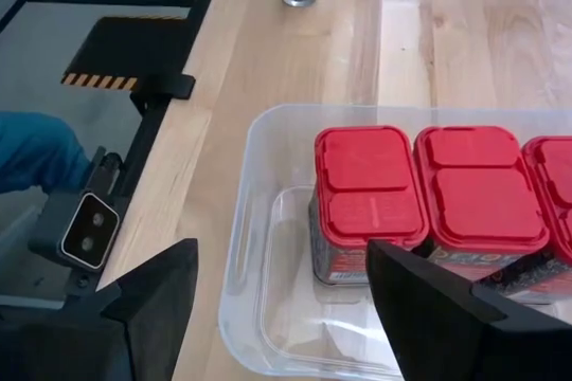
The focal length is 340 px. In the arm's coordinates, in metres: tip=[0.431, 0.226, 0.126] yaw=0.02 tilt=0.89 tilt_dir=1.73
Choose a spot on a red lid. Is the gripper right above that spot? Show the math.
Red lid: at (371, 206)
Spot straight below the gripper: (302, 320)
Error right in the image: about 0.038 m
Error up in the image: about 0.033 m
Image right, in the arm's axes = (cos(yaw), sin(yaw)) = (cos(0.02), sin(0.02)) = (1.000, 0.020)
Image up, in the arm's axes = (-sin(yaw), cos(yaw)) = (-0.020, 1.000)
Move = error right * image right + error up * image up = 0.038 * (1.000, 0.020) + 0.033 * (-0.020, 1.000) = (0.037, 0.034) m
New position = tip + move = (0.431, 0.226) + (0.037, 0.034) = (0.468, 0.260) m
Distance to move = sqrt(0.037^2 + 0.034^2) = 0.050 m
Lined up (within 0.02 m)? 0.050 >= 0.02, so no
